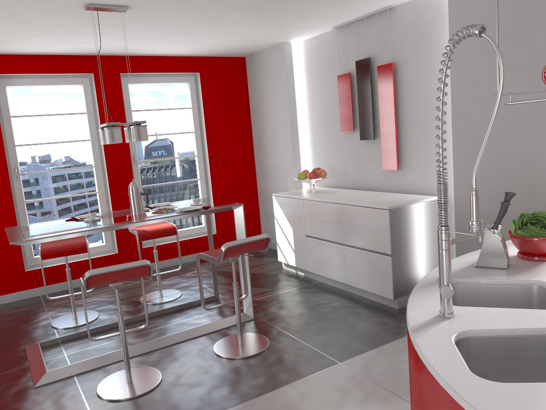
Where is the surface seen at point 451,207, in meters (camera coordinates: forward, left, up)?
(4.13, -1.56, -0.03)

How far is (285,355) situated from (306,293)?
127 cm

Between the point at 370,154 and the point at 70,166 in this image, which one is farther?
the point at 70,166

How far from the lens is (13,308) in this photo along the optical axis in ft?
16.0

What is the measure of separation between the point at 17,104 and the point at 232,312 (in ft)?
10.7

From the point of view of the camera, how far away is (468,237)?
5.31 feet

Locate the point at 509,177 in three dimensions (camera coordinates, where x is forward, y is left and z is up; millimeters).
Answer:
(3407, -1704, 198)

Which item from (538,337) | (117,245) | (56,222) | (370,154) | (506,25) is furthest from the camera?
(117,245)

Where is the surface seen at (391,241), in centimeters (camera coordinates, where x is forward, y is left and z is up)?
(388, -97, -30)

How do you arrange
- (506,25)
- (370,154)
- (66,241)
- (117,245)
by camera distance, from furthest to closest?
(117,245) > (370,154) > (66,241) > (506,25)

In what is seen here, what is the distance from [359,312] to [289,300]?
2.34 feet

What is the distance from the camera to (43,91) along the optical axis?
206 inches

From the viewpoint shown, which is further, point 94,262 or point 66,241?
point 94,262

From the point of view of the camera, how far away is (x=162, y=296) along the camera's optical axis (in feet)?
15.8

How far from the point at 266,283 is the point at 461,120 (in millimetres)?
2505

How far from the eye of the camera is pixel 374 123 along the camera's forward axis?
4723 mm

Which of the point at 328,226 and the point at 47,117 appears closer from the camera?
the point at 328,226

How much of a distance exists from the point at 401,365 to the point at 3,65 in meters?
4.78

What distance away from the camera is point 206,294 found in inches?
188

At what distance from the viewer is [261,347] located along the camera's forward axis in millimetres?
3463

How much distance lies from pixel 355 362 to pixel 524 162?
1806 mm

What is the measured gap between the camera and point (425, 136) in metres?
4.25

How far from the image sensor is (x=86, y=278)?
2713mm
